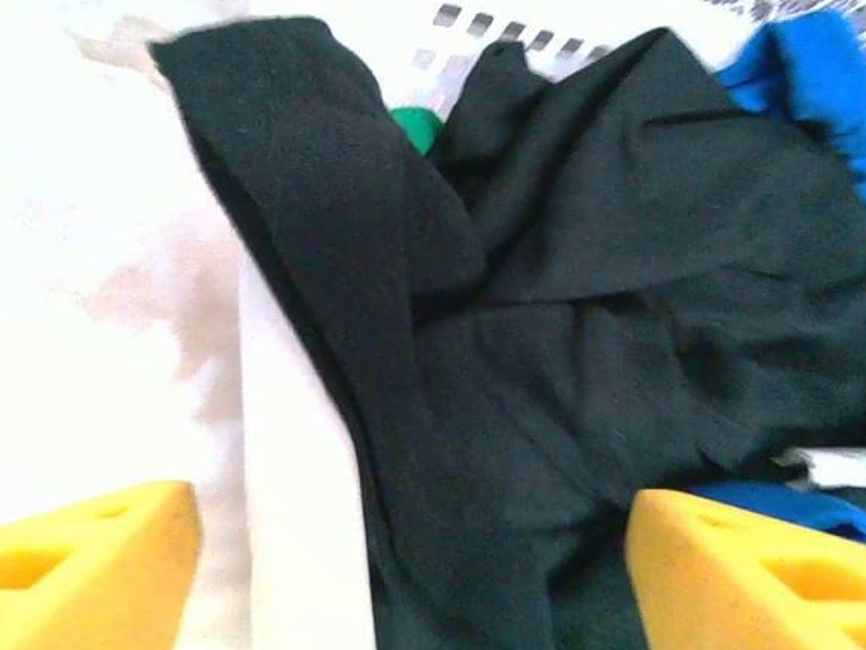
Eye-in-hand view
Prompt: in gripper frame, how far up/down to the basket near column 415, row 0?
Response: Up by 7.3 centimetres.

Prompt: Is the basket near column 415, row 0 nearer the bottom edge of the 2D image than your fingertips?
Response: No.

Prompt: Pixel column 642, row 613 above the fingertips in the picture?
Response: No.

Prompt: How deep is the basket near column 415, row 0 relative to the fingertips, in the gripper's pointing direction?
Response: 9.4 centimetres.

